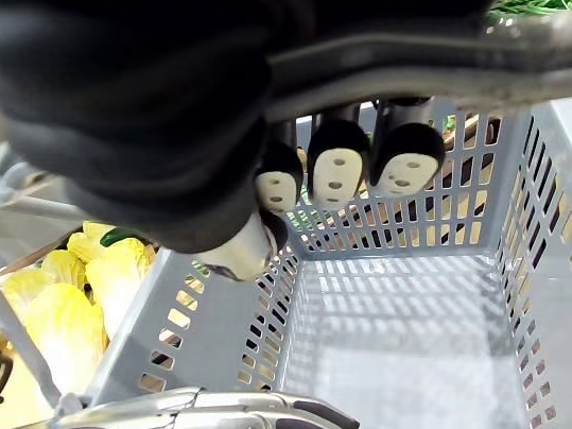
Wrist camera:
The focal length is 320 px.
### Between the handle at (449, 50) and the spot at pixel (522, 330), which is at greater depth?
spot at pixel (522, 330)

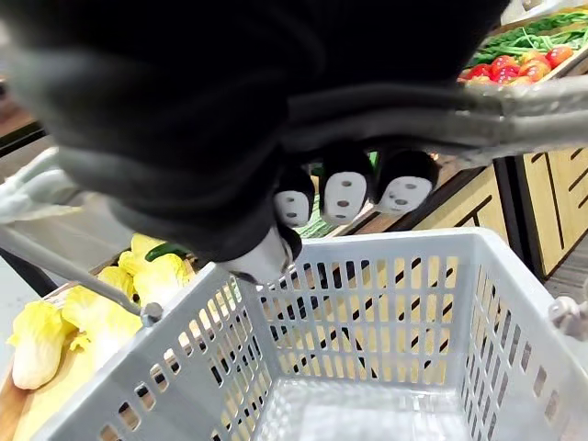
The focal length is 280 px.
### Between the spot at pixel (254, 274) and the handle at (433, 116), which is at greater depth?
spot at pixel (254, 274)

